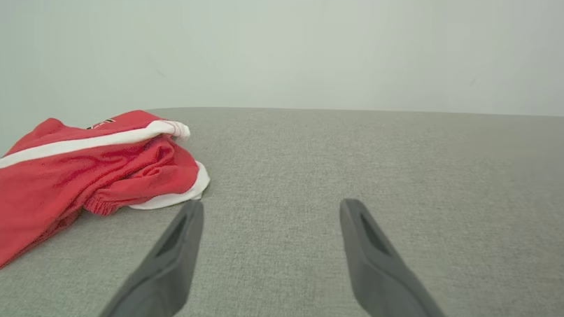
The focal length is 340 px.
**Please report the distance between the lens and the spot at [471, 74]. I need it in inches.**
I'd say 23.9 in.

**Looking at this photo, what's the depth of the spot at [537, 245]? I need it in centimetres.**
The camera is 22.9 cm from the spot at [537, 245].

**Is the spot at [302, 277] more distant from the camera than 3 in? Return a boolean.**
True

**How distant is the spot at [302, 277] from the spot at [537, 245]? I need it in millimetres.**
Close to 165 mm.

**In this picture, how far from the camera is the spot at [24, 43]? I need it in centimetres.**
Roughly 65.1 cm.

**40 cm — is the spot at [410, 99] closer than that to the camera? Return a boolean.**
False

